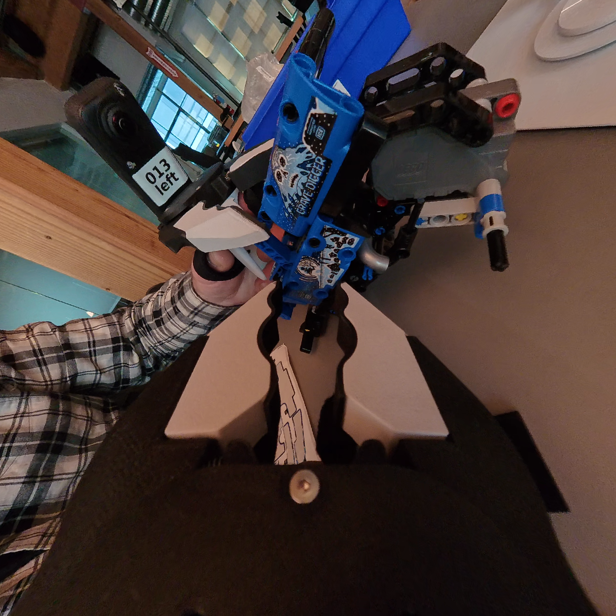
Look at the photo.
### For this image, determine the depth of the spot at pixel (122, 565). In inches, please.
1.6 in

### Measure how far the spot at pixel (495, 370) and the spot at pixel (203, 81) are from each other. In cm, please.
645.3 cm

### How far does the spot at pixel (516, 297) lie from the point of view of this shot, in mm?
124 mm

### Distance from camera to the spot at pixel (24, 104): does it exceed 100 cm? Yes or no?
yes

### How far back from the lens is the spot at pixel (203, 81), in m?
4.673 m

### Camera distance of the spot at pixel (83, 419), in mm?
335 mm

